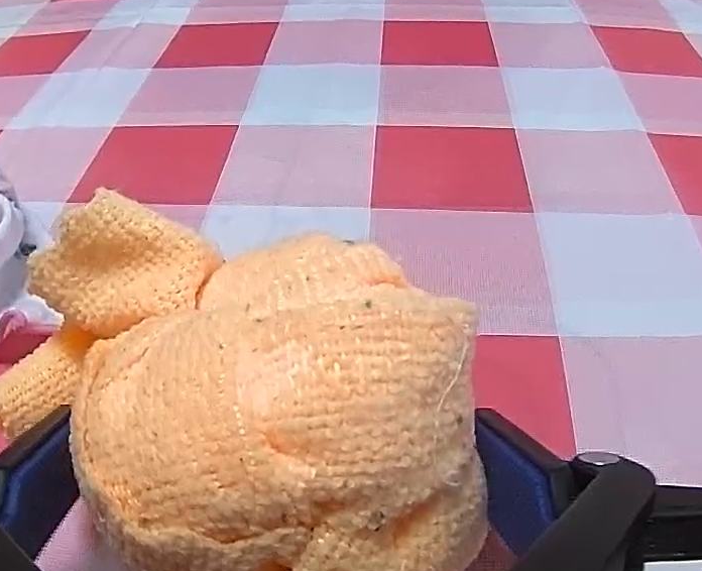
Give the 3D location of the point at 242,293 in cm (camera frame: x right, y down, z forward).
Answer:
(-1.7, 0.1, 12.1)

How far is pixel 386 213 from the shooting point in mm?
254

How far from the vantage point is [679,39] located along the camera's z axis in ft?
1.190

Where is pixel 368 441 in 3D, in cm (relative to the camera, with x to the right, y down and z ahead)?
(0.3, 2.1, 10.1)

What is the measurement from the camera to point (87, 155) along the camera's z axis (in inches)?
10.98

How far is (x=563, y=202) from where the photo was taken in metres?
0.258

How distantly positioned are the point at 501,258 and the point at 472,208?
0.089 feet

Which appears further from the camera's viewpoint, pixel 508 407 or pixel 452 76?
pixel 452 76

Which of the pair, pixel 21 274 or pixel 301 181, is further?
pixel 301 181

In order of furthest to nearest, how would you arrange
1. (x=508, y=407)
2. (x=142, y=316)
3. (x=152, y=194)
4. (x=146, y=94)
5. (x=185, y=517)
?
(x=146, y=94) > (x=152, y=194) > (x=508, y=407) > (x=142, y=316) > (x=185, y=517)

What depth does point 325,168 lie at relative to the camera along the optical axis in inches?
10.73

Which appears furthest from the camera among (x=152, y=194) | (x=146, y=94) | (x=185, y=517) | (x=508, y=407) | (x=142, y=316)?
(x=146, y=94)

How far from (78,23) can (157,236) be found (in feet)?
1.013

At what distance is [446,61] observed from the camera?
0.341 meters

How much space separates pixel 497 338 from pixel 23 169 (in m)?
0.189

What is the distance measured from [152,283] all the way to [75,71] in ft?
0.826

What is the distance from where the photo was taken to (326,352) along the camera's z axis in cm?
10.5

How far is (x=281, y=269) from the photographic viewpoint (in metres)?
0.123

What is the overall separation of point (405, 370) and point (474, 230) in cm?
14.9

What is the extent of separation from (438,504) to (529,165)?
191 millimetres

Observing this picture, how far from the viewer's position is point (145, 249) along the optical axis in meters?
0.135

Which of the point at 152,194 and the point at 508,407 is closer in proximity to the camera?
the point at 508,407

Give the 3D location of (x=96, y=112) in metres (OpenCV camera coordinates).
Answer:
(-0.110, -0.074, 0.307)
